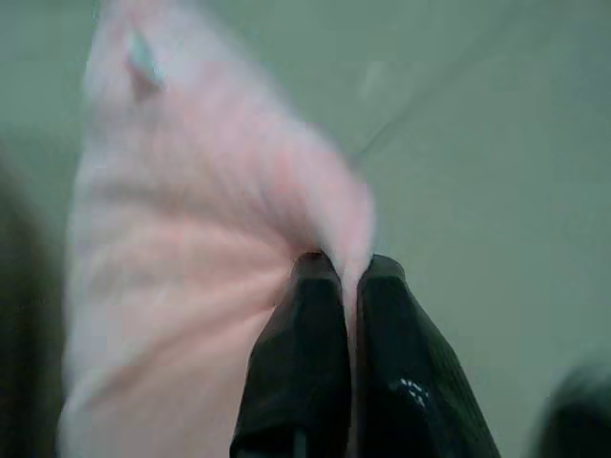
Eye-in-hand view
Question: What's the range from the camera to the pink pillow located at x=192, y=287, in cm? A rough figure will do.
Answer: 12 cm

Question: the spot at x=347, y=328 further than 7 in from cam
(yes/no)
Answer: no

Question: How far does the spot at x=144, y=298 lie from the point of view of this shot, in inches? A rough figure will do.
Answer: 5 in

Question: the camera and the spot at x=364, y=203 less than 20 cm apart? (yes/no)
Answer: yes

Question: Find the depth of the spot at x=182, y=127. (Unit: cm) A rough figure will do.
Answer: 12 cm

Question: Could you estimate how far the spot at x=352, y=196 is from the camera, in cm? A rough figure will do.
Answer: 9 cm

